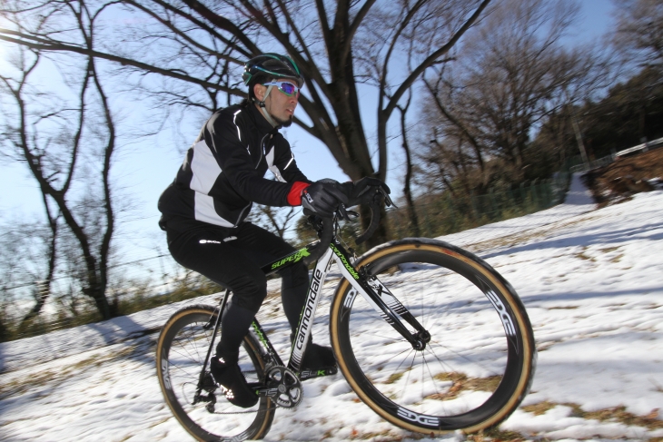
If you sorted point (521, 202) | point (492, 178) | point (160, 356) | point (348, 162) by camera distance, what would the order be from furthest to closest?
point (492, 178) → point (521, 202) → point (348, 162) → point (160, 356)

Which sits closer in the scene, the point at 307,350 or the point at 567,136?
the point at 307,350

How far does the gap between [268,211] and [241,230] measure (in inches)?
613

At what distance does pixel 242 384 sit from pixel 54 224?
16.7 metres

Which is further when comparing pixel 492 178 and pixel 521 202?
pixel 492 178

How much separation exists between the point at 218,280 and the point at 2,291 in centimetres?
1156

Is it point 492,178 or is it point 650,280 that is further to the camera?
point 492,178

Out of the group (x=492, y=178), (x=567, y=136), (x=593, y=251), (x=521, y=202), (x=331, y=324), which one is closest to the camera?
(x=331, y=324)

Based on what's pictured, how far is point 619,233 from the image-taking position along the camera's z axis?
6379 mm

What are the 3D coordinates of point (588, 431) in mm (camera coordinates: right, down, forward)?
(1074, 879, 1782)

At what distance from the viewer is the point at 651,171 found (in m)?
20.0

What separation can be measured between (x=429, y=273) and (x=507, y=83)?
33.1 m

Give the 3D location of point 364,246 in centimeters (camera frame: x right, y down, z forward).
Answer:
(79, 61, 1018)

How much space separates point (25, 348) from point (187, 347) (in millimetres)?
8137

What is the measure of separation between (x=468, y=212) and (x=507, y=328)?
2327 centimetres

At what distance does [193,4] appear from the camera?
809 centimetres

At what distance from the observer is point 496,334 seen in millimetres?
3119

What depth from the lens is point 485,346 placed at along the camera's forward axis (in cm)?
293

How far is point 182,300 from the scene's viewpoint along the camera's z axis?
11844mm

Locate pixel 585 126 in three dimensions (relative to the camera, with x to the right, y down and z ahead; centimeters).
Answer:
(2701, -1005, 4544)

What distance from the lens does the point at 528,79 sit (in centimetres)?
3139

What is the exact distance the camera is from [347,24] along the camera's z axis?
8.57 metres

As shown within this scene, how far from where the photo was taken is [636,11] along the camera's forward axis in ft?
110
